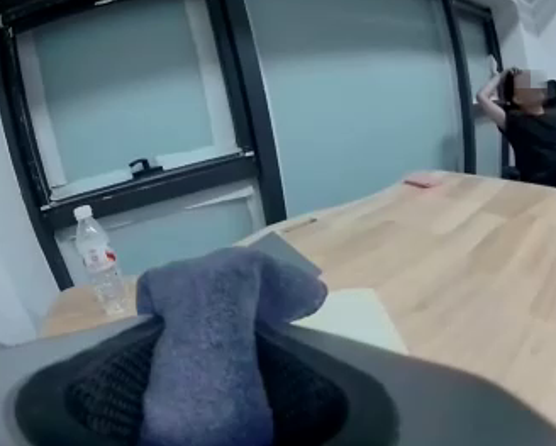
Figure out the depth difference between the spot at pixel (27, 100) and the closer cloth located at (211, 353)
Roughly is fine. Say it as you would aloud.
forty-nine centimetres

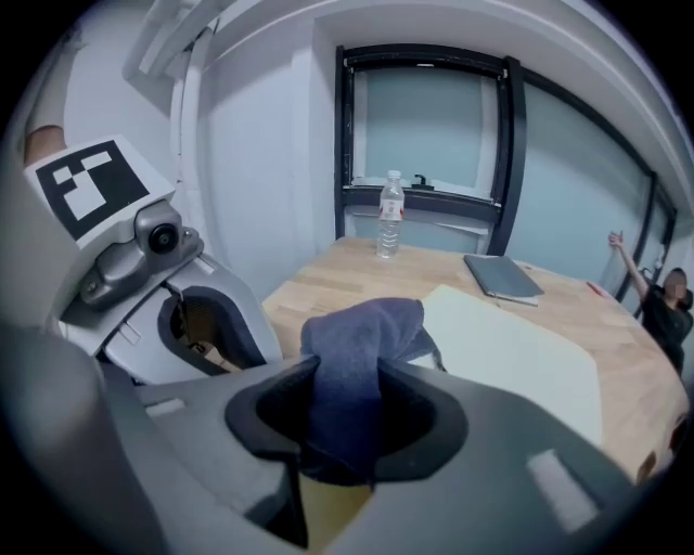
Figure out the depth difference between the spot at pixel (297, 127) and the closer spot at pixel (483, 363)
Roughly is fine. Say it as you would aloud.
forty-one centimetres

